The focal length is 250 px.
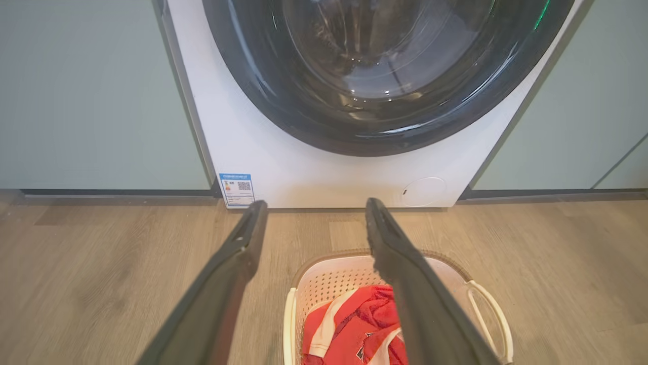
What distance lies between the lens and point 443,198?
25.22 inches

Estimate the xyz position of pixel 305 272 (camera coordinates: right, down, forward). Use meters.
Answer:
(-0.028, 0.151, 0.383)

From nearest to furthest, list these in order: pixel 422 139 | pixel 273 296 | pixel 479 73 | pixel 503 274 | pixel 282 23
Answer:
pixel 282 23 < pixel 479 73 < pixel 422 139 < pixel 273 296 < pixel 503 274

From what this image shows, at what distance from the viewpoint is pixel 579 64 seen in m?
0.427

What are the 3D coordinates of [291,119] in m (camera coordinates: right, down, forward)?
(-0.052, -0.091, 0.409)

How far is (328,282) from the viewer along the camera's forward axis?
1.374ft

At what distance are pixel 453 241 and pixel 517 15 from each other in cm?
49.2

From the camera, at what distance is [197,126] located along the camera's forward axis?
453 mm

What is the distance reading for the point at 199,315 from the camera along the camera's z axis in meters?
0.059

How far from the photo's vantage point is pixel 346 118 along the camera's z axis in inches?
16.79

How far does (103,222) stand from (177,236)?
20.2cm

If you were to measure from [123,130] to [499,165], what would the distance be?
2.660 ft

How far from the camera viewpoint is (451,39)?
1.236 ft

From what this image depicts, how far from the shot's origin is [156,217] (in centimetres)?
61.1

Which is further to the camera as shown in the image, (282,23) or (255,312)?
(255,312)

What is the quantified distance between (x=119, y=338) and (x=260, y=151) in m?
0.417

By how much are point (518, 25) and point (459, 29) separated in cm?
7.7

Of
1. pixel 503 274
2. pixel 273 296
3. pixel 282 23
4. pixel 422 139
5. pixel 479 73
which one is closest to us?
pixel 282 23

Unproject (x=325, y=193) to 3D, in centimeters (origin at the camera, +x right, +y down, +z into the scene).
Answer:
(0.6, 4.5, 59.1)

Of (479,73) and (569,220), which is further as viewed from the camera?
(569,220)

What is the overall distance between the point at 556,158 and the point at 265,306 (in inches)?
29.88

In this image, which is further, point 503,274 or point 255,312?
point 503,274

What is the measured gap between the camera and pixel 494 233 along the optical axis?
652 millimetres
